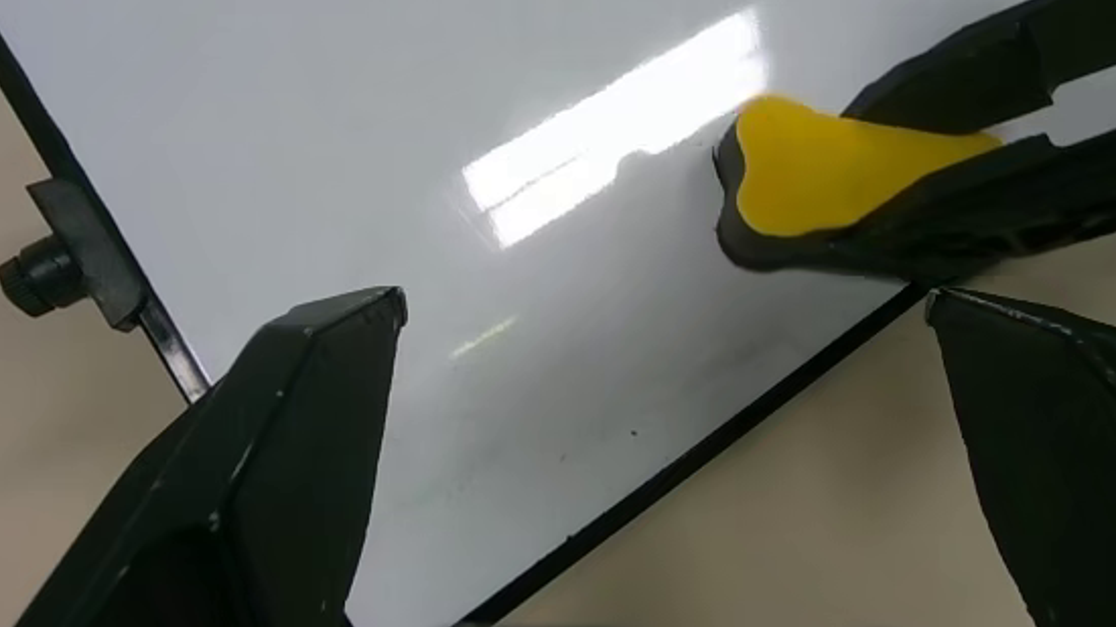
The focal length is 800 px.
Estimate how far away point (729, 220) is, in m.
0.18
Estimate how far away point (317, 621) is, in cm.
7.2
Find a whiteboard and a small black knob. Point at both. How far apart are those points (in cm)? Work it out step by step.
Whiteboard: at (423, 25), depth: about 18.5 cm
Small black knob: at (43, 279), depth: about 13.6 cm
Gap in the image plane: about 7.9 cm
Depth gap = 18.5 - 13.6 = 4.9 cm
Total distance = sqrt(gap in the image plane^2 + depth gap^2) = sqrt(7.9^2 + 4.9^2) = 9.3 cm
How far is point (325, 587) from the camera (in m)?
0.07
